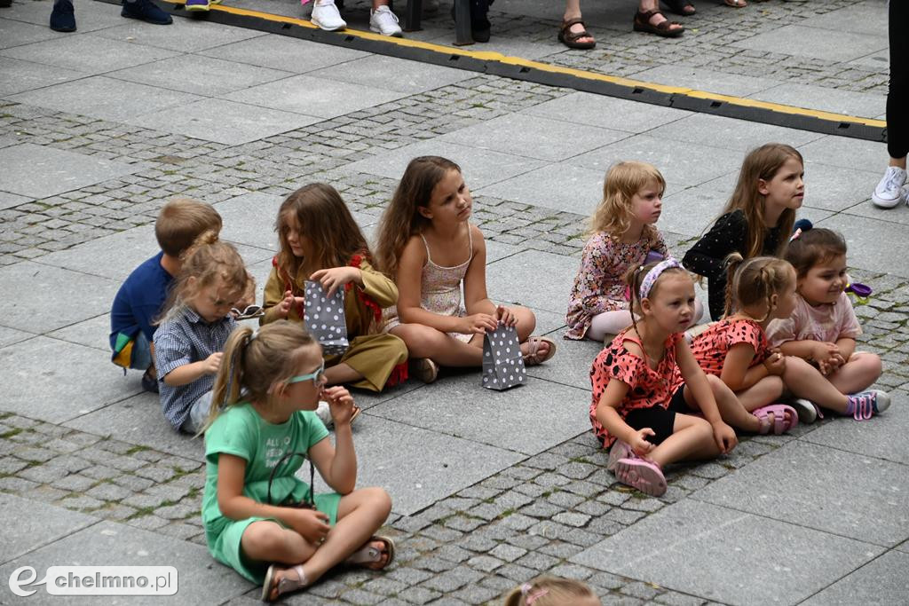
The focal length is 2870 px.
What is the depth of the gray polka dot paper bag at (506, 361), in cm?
1253.1
